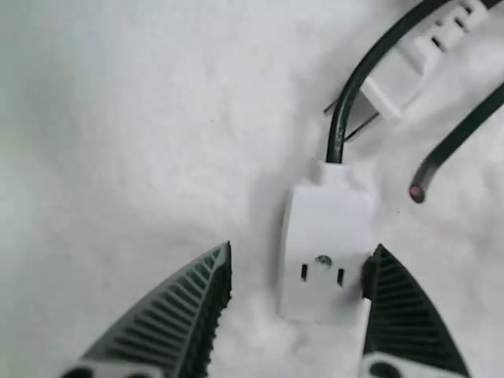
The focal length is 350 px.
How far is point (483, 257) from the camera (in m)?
0.131
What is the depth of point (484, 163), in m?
0.126
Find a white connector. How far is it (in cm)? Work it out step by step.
Position in the image: (327, 220)
Endpoints: (318, 320), (334, 163)
Span in the image = sqrt((334 - 318)^2 + (320 - 163)^2) = 158 px
Actual span ≈ 5.7 cm
Distance = focal length * actual span / span in the image = 350 * 5.7 / 158 = 12.6 cm
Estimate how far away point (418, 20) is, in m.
0.109
